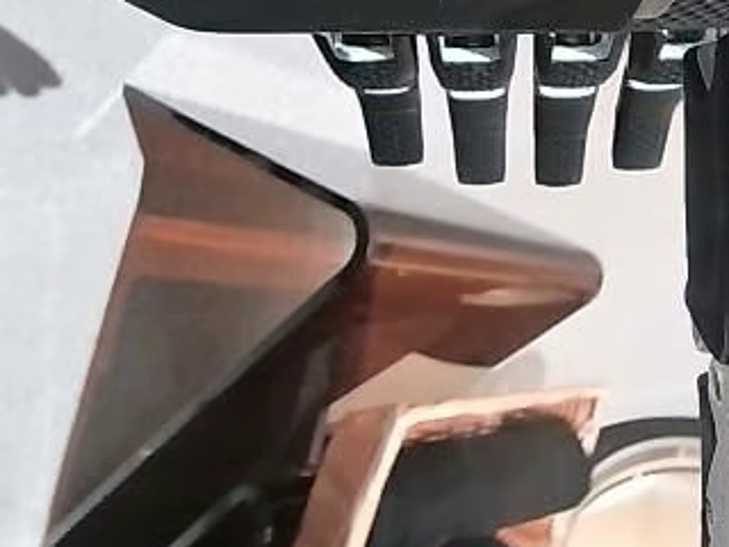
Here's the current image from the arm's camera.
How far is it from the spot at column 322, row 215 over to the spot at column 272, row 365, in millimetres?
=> 108 mm
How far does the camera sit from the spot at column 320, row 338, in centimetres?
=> 48.7 cm
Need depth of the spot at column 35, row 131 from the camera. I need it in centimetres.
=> 68.1 cm
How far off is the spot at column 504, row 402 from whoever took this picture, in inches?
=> 20.5 in
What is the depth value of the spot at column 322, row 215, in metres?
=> 0.486 m
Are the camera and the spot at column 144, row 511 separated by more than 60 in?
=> no
